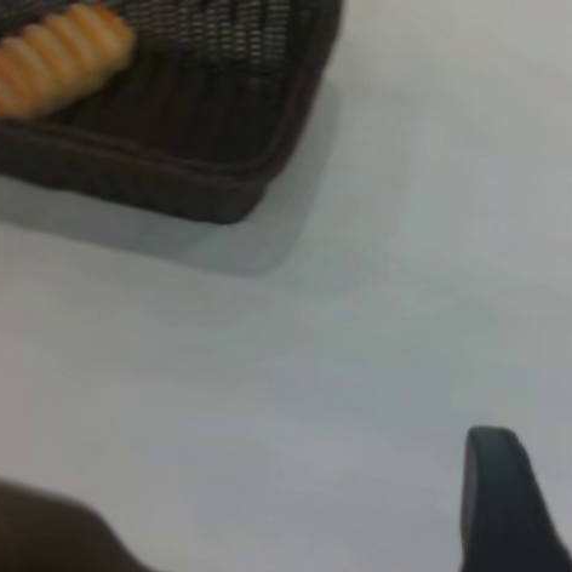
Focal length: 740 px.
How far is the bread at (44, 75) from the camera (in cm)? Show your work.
Real span ≈ 6.0 cm
Edges: (21, 32), (60, 106)
Span in pixels = sqrt((60 - 21)^2 + (106 - 32)^2) = 84 px
Depth = focal length * real span / span in pixels = 740 * 6.0 / 84 = 52.9 cm
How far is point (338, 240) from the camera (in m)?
0.516
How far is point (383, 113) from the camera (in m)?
0.579
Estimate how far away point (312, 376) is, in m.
0.463
